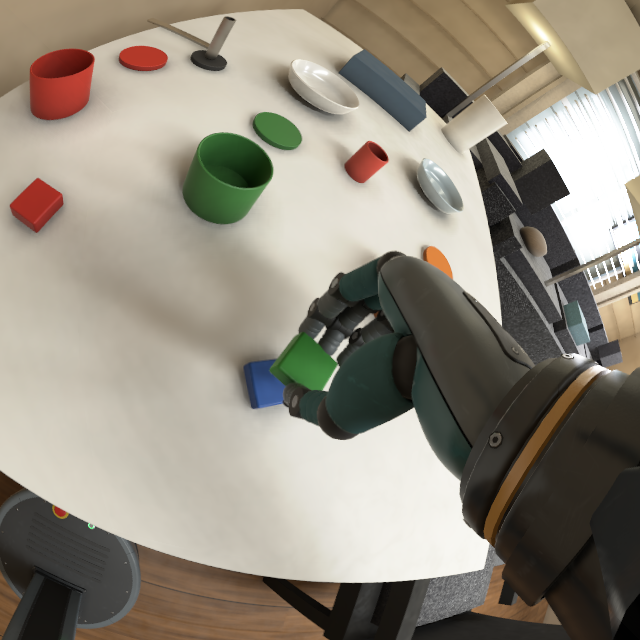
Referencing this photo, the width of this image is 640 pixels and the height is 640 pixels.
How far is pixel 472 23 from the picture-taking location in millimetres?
1384

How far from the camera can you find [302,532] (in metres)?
0.20

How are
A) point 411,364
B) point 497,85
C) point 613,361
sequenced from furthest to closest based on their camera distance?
point 613,361, point 497,85, point 411,364

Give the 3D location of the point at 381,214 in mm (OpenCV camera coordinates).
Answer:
(85, -146, 402)

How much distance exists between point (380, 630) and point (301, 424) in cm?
65.0

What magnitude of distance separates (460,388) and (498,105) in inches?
104.12

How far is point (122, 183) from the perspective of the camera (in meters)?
0.21

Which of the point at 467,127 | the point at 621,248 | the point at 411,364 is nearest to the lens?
the point at 411,364

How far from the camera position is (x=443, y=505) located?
0.977 ft

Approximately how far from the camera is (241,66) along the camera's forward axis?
353 mm

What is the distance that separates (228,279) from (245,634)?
53.48 inches

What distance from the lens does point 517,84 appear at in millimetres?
1457

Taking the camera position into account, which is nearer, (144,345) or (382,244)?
(144,345)

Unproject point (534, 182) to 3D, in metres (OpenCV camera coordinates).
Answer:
(1.352, -0.867, 1.474)

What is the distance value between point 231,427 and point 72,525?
2.511 ft

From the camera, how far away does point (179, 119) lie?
0.26 m

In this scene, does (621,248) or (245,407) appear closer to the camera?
(245,407)

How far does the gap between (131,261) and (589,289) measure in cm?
328.8

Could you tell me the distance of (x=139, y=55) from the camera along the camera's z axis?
240 mm

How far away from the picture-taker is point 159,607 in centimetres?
62.0

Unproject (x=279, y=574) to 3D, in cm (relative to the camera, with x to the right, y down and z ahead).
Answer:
(-3.1, 19.5, 17.8)

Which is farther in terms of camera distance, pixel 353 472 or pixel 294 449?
pixel 353 472
